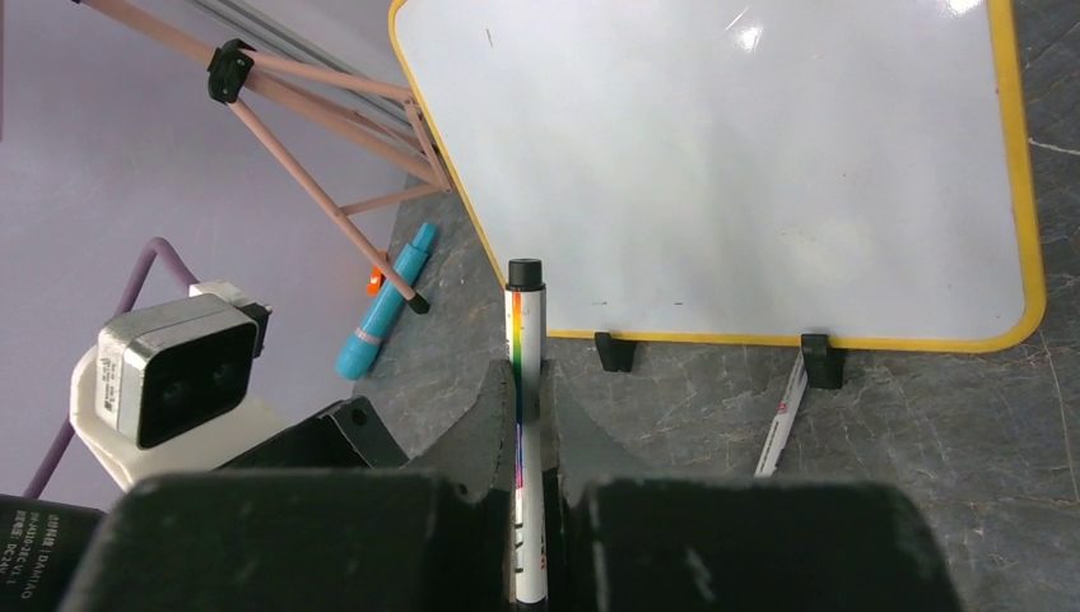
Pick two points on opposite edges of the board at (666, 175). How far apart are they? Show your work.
Physical size ~ 34.1 cm
Edge pixels: (454, 175), (1029, 175)
Size in the image = 1029 - 454 = 575 px
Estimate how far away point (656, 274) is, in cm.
35.1
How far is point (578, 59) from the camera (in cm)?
30.8
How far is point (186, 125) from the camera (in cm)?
71.9
